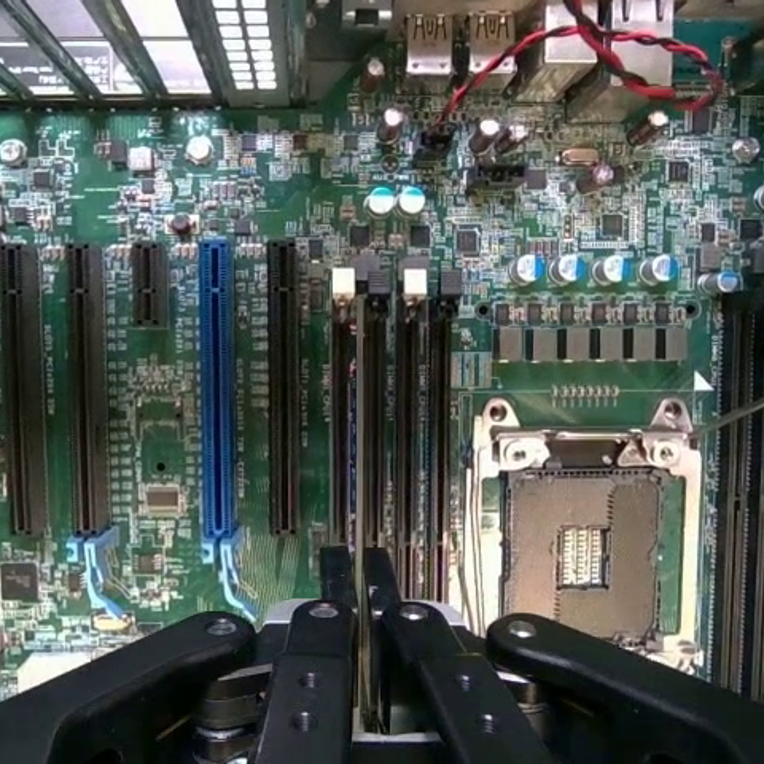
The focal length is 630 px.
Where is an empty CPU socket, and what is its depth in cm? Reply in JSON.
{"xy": [584, 548], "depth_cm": 20.1}
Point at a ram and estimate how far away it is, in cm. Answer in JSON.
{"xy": [360, 419], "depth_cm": 18.8}
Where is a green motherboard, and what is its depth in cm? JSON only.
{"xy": [163, 432], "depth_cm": 20.0}
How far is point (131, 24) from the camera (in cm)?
14.7
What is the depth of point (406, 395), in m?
0.195
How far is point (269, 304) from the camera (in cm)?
19.1
